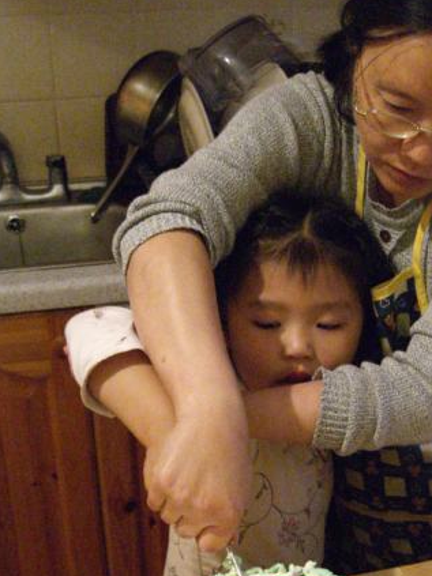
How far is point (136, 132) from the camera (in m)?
2.043
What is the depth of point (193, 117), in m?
1.856
